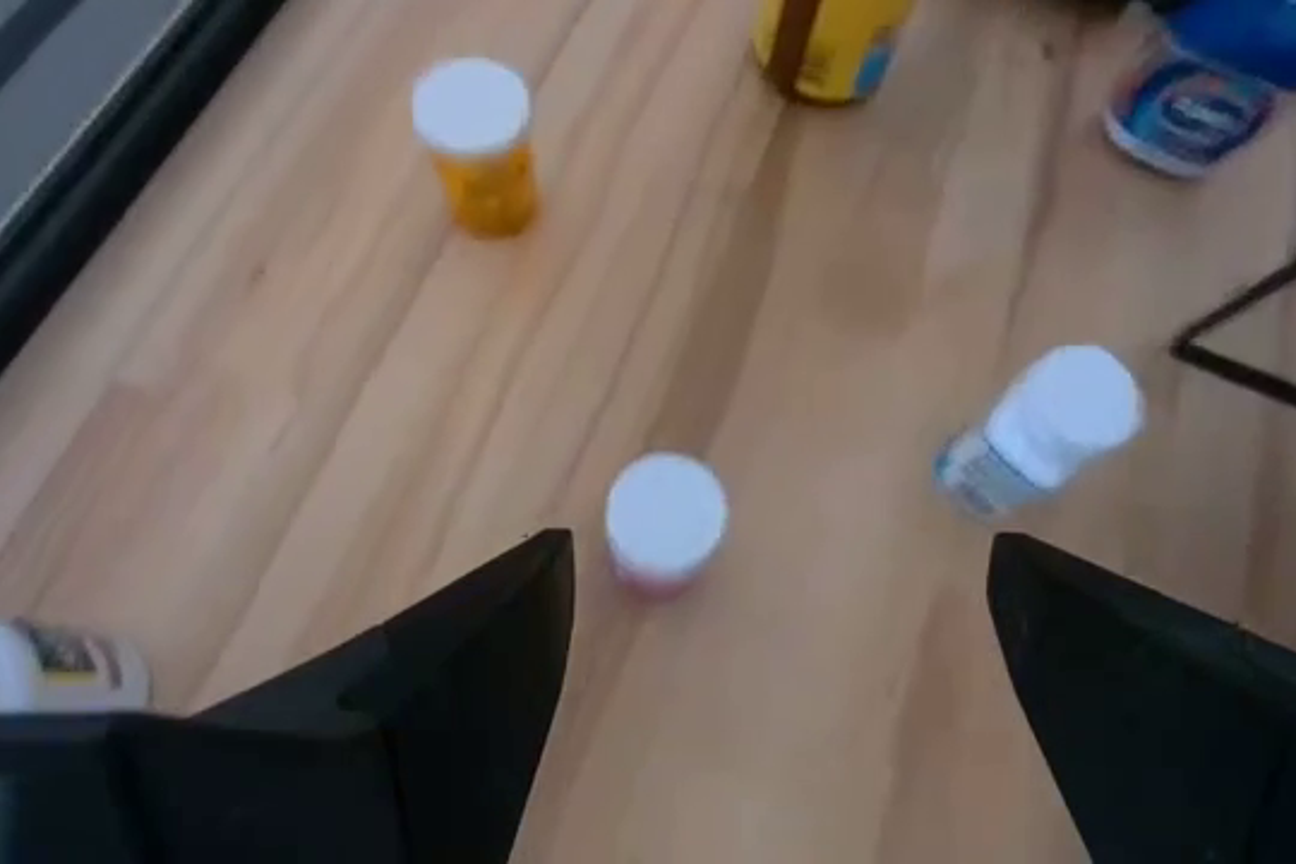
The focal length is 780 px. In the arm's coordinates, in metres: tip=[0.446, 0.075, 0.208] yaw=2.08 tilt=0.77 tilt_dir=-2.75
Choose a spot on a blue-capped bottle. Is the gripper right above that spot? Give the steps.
Blue-capped bottle: at (1239, 49)
Where the gripper would land: (689, 705)
Offset right in the image ~ 0.235 m
Offset up in the image ~ 0.273 m
Image right, in the arm's axes = (cos(yaw), sin(yaw)) = (cos(2.08), sin(2.08)) = (-0.487, 0.873)
Image up, in the arm's axes = (-sin(yaw), cos(yaw)) = (-0.873, -0.487)
Move = offset right * image right + offset up * image up = 0.235 * (-0.487, 0.873) + 0.273 * (-0.873, -0.487) = (-0.353, 0.072) m
New position = tip + move = (0.446, 0.075) + (-0.353, 0.072) = (0.093, 0.147) m
Distance to move = sqrt((-0.353)**2 + 0.072**2) = 0.360 m
Lined up (within 0.02 m)? 0.360 >= 0.02, so no
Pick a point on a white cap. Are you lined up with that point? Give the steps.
White cap: at (471, 106)
Where the gripper would land: (689, 705)
Offset right in the image ~ -0.096 m
Offset up in the image ~ 0.213 m
Image right, in the arm's axes = (cos(yaw), sin(yaw)) = (cos(2.08), sin(2.08)) = (-0.487, 0.873)
Image up, in the arm's axes = (-sin(yaw), cos(yaw)) = (-0.873, -0.487)
Move = offset right * image right + offset up * image up = -0.096 * (-0.487, 0.873) + 0.213 * (-0.873, -0.487) = (-0.139, -0.188) m
New position = tip + move = (0.446, 0.075) + (-0.139, -0.188) = (0.307, -0.113) m
Distance to move = sqrt((-0.139)**2 + (-0.188)**2) = 0.234 m
Lined up (within 0.02 m)? 0.234 >= 0.02, so no
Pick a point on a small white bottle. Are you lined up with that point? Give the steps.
Small white bottle: at (1064, 418)
Where the gripper would land: (689, 705)
Offset right in the image ~ 0.123 m
Offset up in the image ~ 0.088 m
Image right, in the arm's axes = (cos(yaw), sin(yaw)) = (cos(2.08), sin(2.08)) = (-0.487, 0.873)
Image up, in the arm's axes = (-sin(yaw), cos(yaw)) = (-0.873, -0.487)
Move = offset right * image right + offset up * image up = 0.123 * (-0.487, 0.873) + 0.088 * (-0.873, -0.487) = (-0.137, 0.065) m
New position = tip + move = (0.446, 0.075) + (-0.137, 0.065) = (0.309, 0.140) m
Distance to move = sqrt((-0.137)**2 + 0.065**2) = 0.152 m
Lined up (within 0.02 m)? 0.152 >= 0.02, so no
